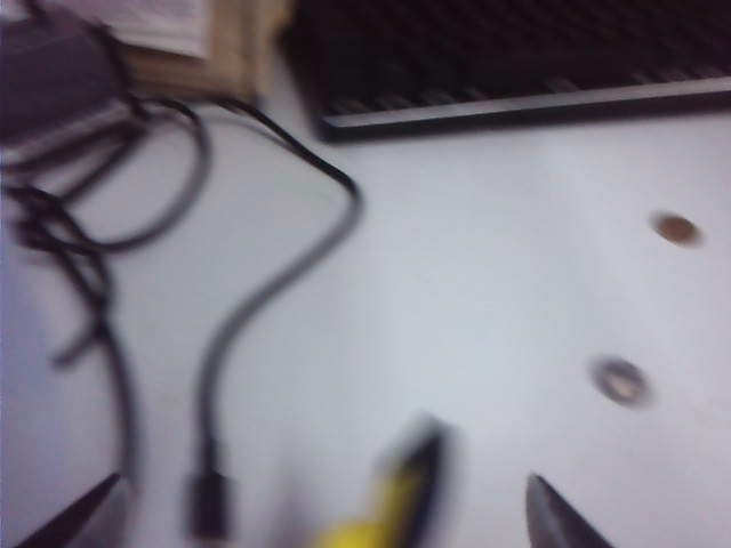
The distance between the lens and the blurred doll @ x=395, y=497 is 0.10 metres.
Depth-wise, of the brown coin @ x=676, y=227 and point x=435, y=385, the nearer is point x=435, y=385.
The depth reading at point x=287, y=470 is 0.15 metres.
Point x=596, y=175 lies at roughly 0.27 metres from the camera.
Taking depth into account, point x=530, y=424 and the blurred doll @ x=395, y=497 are 0.09 metres apart.
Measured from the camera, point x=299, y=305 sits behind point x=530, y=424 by 0.03 metres.
